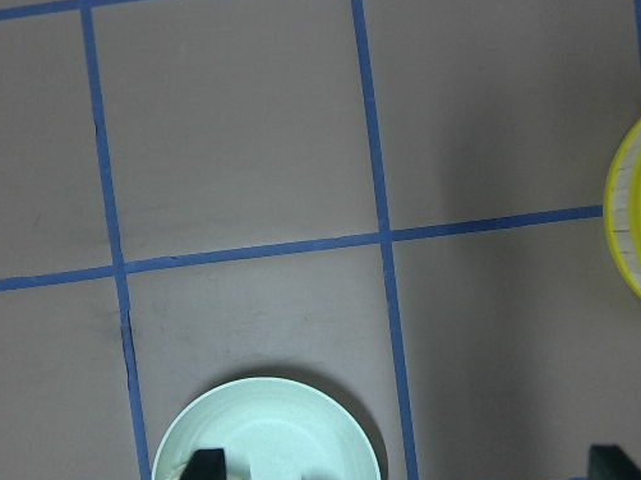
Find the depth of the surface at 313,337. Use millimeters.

532

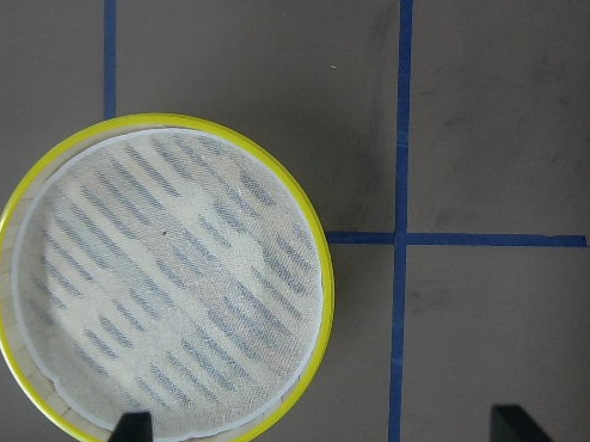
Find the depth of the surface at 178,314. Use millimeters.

378

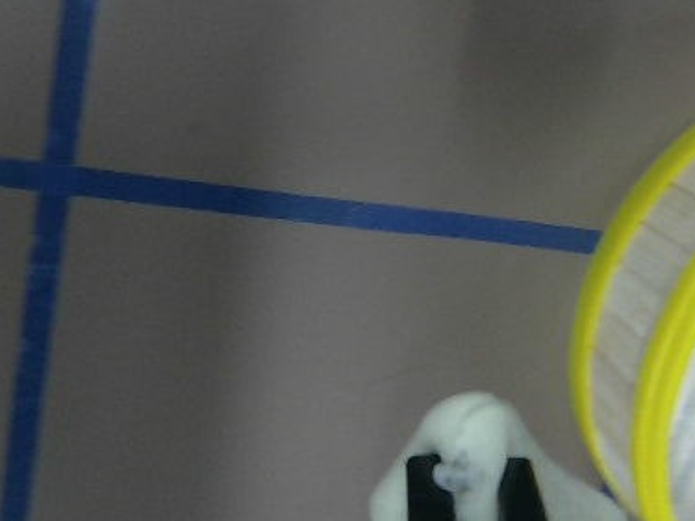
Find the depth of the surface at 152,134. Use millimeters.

283

